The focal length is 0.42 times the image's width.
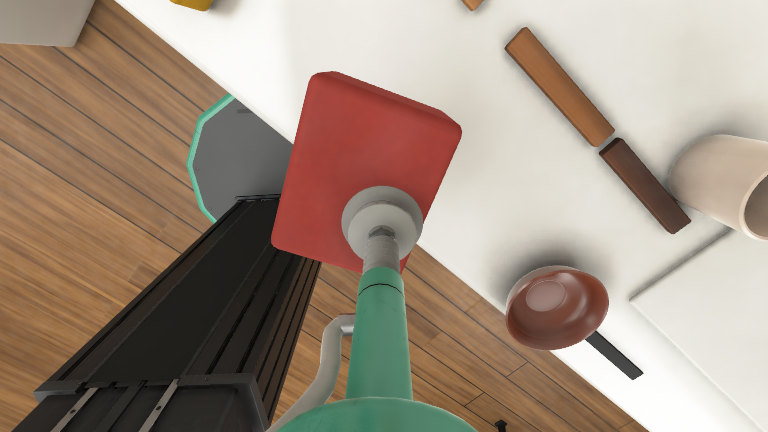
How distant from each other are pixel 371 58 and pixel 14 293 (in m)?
2.034

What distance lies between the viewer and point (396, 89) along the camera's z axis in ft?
1.014

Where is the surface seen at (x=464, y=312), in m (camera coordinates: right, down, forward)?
(0.358, 0.429, 1.511)

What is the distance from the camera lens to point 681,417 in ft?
1.609

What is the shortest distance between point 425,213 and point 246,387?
36.9 centimetres

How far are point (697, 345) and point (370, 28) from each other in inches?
20.90

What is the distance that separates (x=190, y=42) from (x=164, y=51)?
102.6cm

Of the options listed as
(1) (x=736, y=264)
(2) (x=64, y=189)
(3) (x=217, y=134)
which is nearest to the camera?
(1) (x=736, y=264)

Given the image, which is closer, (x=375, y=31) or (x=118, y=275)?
(x=375, y=31)

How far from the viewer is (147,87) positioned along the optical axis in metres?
1.129

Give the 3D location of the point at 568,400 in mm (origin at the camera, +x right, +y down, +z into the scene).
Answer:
(946, 946, 1742)

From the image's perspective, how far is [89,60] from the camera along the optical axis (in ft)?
3.597

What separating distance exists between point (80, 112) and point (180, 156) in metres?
0.341

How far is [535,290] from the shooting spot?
39.1 centimetres

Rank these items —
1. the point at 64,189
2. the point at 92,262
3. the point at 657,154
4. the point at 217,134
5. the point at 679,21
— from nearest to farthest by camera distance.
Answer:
1. the point at 679,21
2. the point at 657,154
3. the point at 217,134
4. the point at 64,189
5. the point at 92,262

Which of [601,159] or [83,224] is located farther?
[83,224]

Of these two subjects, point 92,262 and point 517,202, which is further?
point 92,262

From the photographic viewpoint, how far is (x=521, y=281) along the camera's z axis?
0.366m

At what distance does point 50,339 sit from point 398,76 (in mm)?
2136

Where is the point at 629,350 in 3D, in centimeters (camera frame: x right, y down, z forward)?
(31.7, 17.3, 43.8)

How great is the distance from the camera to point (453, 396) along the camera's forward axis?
1731 mm

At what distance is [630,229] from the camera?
367mm

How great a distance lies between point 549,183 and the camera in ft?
1.134
